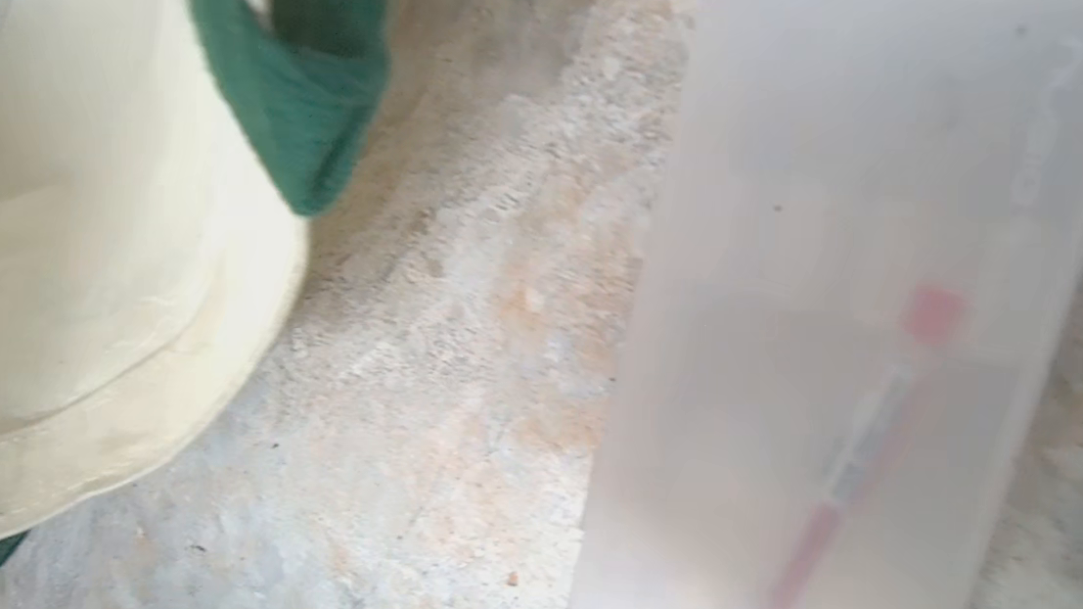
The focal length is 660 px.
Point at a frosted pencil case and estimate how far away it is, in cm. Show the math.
Pixel: (844, 367)
Edge pixels: (614, 387), (1010, 478)
Size in pixels = √((1010 − 614)² + (478 − 387)²) = 406 px
Physical size ≈ 8.2 cm
Depth = focal length × physical size ÷ size in pixels = 660 × 8.2 ÷ 406 = 13.3 cm
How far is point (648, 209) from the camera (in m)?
0.151
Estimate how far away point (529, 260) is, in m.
0.168
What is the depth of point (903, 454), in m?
0.126
